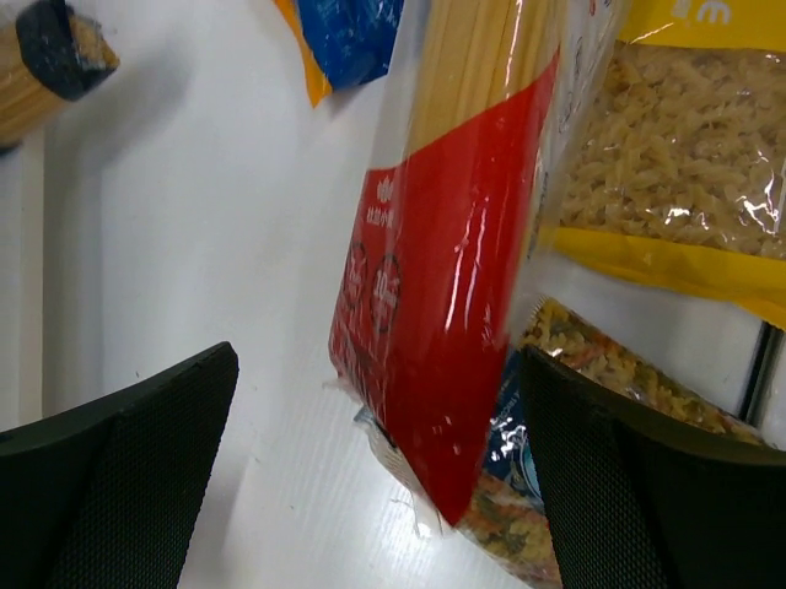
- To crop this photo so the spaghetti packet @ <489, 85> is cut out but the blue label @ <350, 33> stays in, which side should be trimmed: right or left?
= right
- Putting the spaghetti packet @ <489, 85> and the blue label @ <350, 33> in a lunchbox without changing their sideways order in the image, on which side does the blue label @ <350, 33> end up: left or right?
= left
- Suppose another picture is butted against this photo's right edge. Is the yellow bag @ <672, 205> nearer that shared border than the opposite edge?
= yes
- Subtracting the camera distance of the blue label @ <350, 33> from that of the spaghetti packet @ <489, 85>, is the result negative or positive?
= negative
